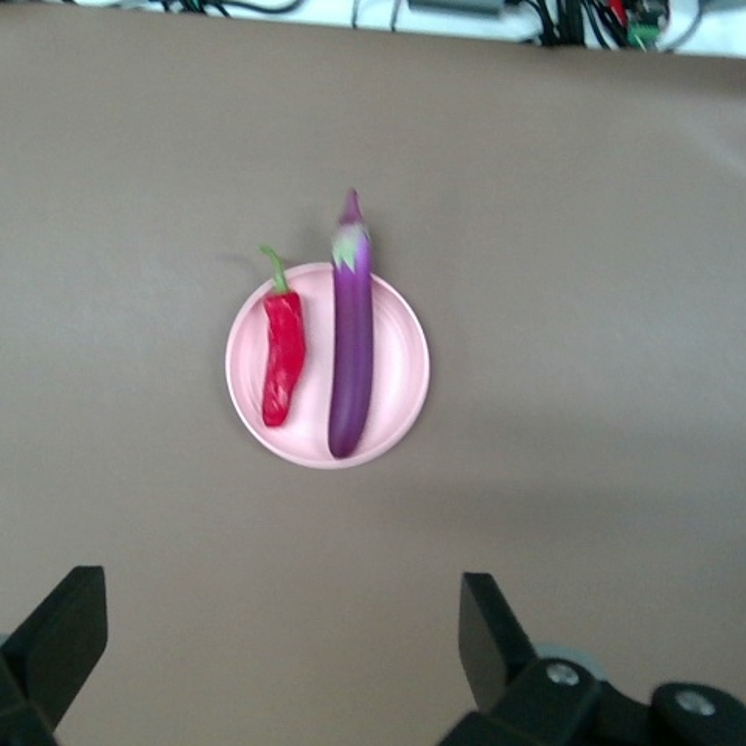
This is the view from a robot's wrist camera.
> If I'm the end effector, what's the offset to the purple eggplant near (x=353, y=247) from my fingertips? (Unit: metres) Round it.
Right 0.04 m, up 0.15 m, forward 0.40 m.
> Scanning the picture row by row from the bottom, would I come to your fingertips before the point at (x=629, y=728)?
Nope.
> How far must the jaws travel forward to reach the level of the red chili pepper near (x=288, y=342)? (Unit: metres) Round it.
0.42 m.
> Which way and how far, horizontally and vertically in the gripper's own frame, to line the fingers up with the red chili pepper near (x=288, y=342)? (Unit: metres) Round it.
Left 0.02 m, up 0.06 m.
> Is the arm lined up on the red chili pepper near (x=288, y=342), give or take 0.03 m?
Nope.
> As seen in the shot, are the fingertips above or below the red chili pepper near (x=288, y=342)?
Below.
